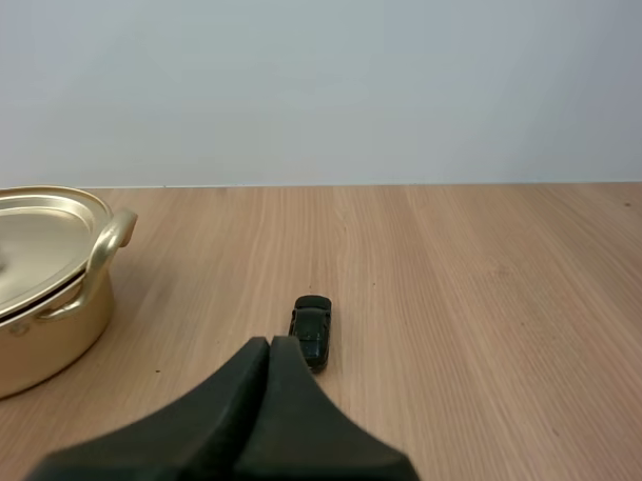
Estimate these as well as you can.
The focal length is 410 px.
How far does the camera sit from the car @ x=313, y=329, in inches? 10.6 inches
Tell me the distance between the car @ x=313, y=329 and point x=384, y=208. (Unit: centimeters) 20.6 centimeters
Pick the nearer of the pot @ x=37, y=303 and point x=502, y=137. the pot @ x=37, y=303
